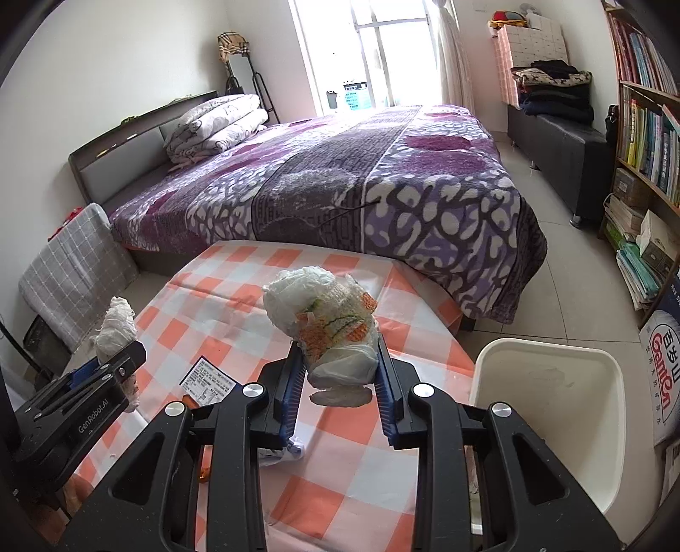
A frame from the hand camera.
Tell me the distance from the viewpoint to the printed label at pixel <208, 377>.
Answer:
28.3 cm
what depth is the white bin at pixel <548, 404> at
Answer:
27.7 cm
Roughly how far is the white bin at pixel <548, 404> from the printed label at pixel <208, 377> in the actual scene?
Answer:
49.8 cm
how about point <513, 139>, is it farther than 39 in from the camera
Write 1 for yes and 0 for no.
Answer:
1
